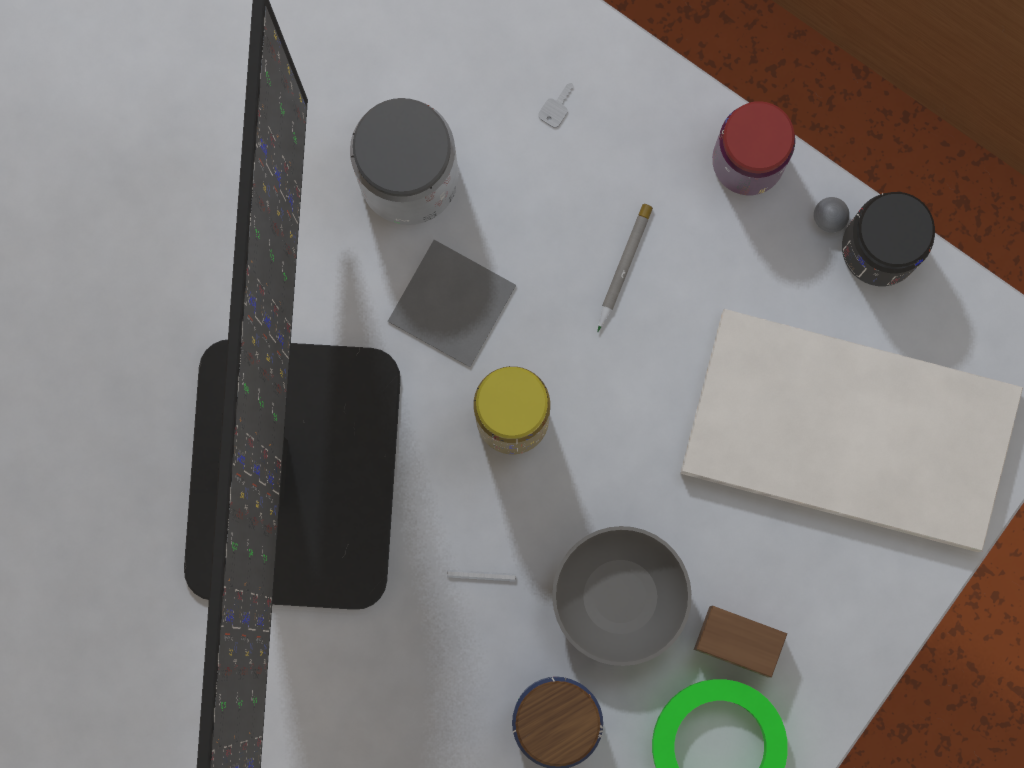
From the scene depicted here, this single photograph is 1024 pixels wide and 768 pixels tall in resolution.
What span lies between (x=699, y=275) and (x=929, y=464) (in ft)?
0.819

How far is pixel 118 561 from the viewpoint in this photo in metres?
2.291

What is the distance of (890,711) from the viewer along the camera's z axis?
301.1 cm

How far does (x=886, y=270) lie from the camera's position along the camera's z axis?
2226mm

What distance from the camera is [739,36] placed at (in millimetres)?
3088

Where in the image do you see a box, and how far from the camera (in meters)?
(852, 430), 2.274 meters

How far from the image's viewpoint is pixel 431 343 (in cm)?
230.4

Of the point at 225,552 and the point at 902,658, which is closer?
the point at 225,552

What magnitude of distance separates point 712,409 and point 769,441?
5.4 cm

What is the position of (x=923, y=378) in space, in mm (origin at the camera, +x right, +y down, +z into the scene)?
(343, -5, 2278)

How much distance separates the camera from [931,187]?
3.069 meters

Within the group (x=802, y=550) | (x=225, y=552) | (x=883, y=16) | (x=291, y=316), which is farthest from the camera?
(x=883, y=16)

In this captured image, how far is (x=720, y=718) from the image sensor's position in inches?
89.59

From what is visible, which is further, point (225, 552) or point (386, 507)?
point (386, 507)

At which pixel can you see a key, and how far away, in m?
(555, 108), 2.325 m

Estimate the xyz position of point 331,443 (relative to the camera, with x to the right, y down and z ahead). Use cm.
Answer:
(-15.1, 5.0, 229.0)

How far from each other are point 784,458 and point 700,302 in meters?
0.152

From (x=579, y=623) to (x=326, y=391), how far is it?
287 millimetres

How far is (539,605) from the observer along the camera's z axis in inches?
89.99
